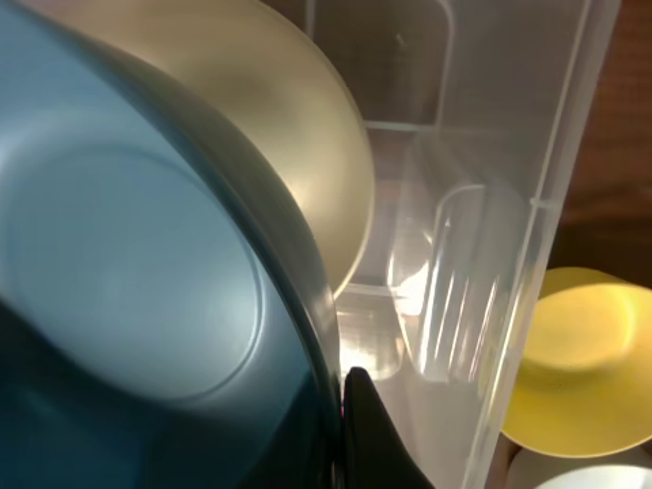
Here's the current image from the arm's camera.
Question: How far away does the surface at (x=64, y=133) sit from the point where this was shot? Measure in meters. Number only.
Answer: 0.123

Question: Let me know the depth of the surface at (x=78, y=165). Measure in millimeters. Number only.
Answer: 127

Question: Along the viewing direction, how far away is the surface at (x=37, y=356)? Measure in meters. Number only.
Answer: 0.147

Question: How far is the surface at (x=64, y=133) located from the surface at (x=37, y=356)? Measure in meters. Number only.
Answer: 0.076

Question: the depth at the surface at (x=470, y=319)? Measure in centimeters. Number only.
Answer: 29.1

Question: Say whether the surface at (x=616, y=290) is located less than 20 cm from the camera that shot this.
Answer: No

